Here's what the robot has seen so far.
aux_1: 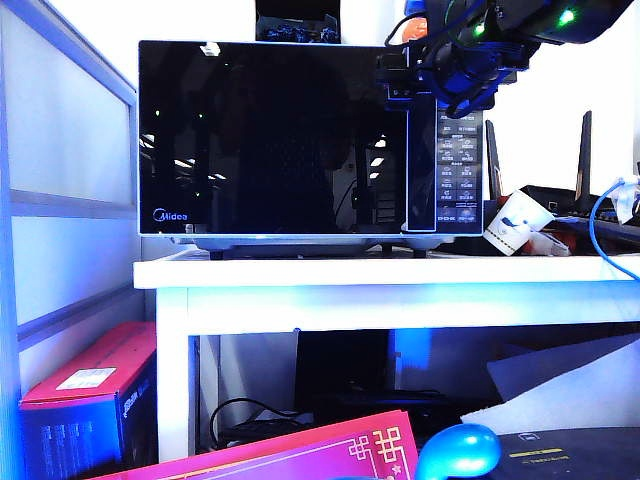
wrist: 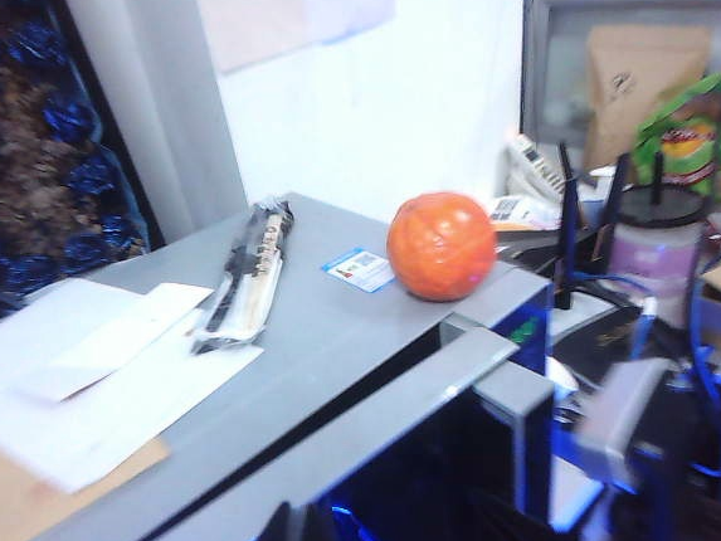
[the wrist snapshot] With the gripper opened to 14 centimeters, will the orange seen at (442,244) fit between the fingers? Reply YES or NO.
YES.
